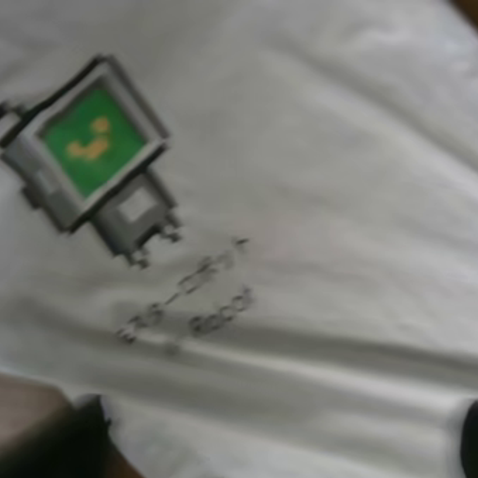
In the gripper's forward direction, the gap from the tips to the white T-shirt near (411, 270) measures 18.7 centimetres.
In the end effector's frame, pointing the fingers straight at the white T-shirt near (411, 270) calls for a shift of 7.9 centimetres to the right and 5.9 centimetres down.
